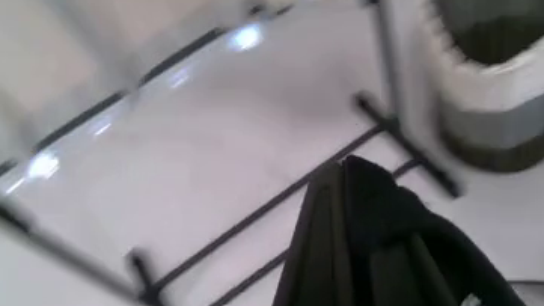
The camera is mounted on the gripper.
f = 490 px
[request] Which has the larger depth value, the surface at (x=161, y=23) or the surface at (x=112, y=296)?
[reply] It's the surface at (x=161, y=23).
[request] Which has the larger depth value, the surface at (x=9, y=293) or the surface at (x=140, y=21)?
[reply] It's the surface at (x=140, y=21).
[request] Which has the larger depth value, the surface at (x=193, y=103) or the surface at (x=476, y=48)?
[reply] It's the surface at (x=193, y=103).
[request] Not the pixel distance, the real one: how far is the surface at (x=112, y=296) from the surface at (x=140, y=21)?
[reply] About 0.84 m, straight-line.
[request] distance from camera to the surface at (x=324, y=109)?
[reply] 1.36 m from the camera.
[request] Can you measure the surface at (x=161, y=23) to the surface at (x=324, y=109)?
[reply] Roughly 0.62 m.
